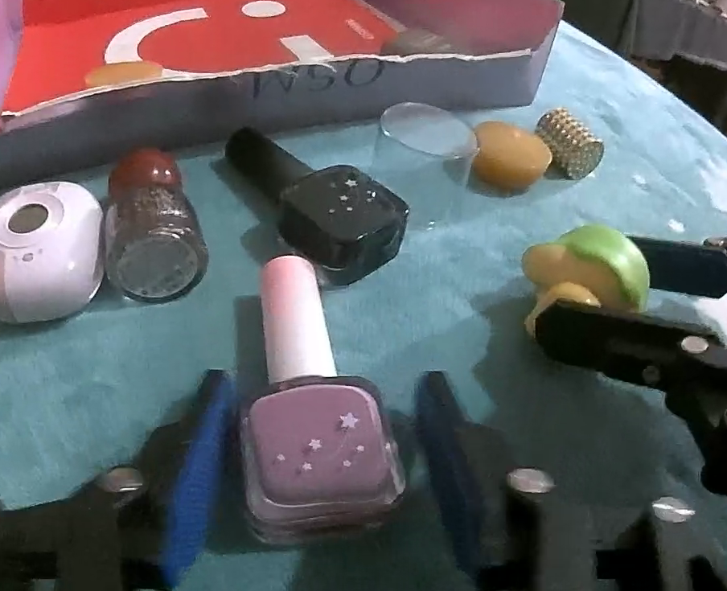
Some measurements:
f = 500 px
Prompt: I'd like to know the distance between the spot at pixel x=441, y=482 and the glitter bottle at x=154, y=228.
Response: 97 mm

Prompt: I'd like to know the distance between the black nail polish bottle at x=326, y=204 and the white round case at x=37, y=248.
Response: 88 mm

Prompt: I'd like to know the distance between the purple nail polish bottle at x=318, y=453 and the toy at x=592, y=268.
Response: 94 mm

